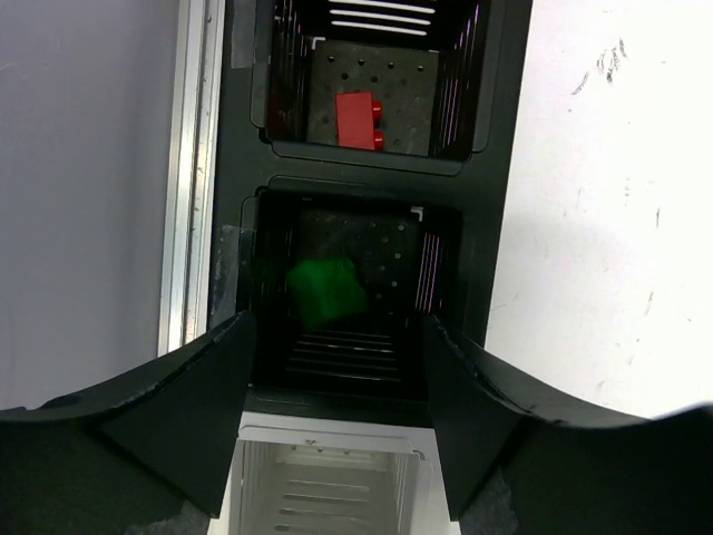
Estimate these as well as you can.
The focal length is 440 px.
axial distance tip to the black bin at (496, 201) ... 1.5 inches
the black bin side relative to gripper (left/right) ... right
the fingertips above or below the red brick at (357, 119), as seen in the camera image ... below
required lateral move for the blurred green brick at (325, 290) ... left
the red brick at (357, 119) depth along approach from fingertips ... 4.7 inches
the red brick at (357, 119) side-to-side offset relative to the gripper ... right 0.2 inches
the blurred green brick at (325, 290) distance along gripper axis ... 2.7 inches
